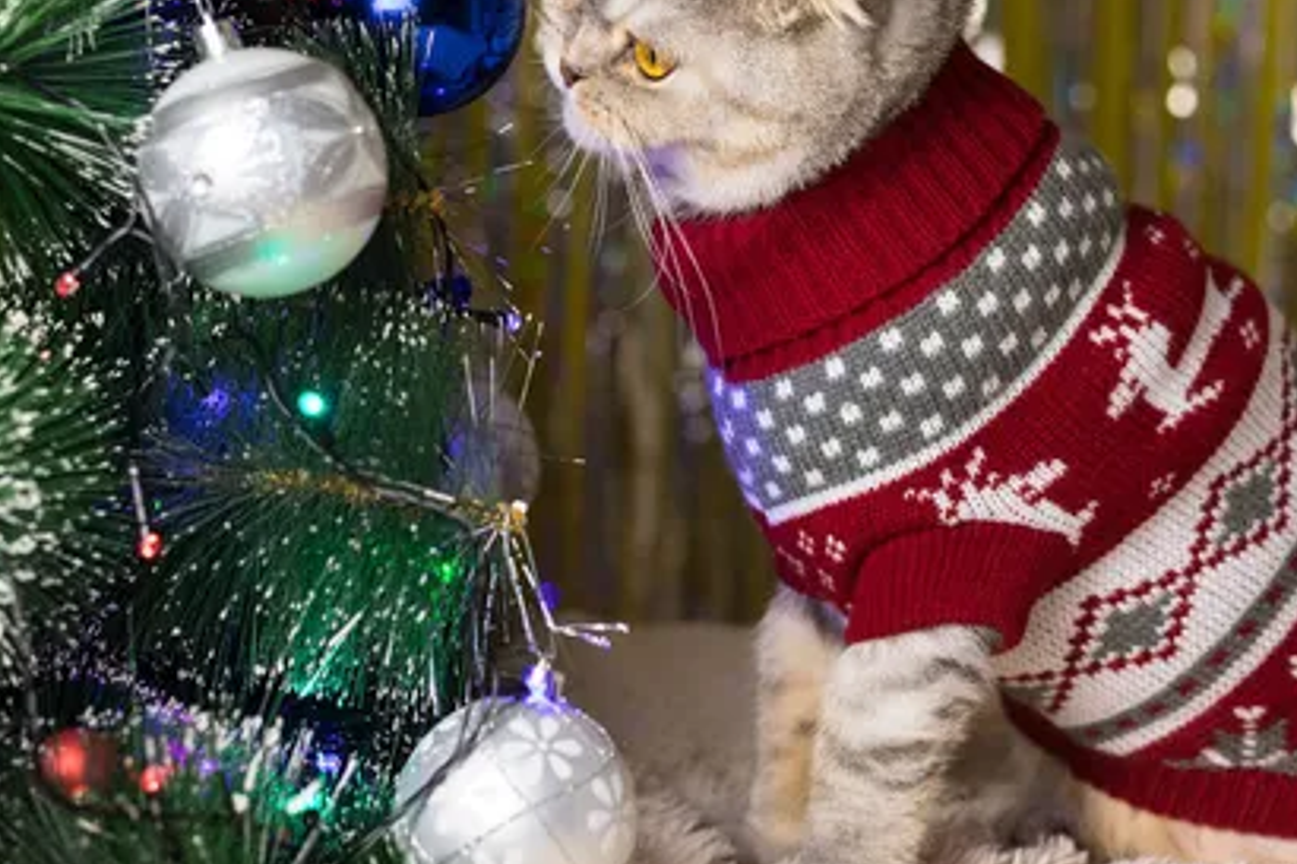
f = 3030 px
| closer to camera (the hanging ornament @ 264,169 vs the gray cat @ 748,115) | The hanging ornament |
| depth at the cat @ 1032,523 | 92.1 centimetres |
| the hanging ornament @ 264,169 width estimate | 7.0 centimetres |
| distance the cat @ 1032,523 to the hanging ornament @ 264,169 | 28.4 centimetres |
